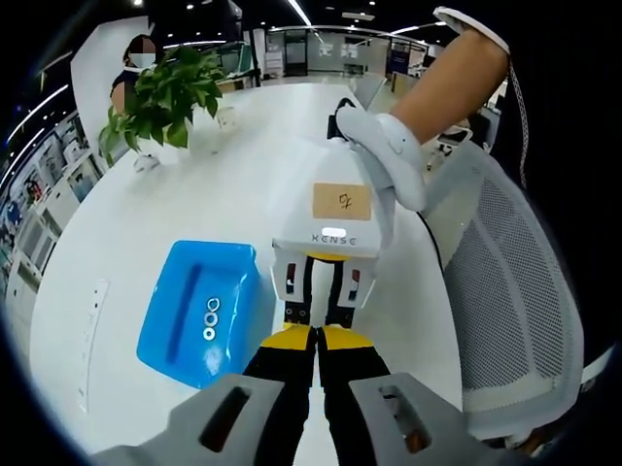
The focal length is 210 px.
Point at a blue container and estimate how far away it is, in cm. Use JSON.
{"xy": [192, 342], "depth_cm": 19.3}
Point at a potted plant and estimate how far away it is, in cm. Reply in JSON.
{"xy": [180, 84], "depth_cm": 29.4}
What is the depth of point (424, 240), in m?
0.30
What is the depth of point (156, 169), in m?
0.47
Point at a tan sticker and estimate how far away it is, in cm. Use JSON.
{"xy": [335, 201], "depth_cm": 8.8}
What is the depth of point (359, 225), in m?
0.09
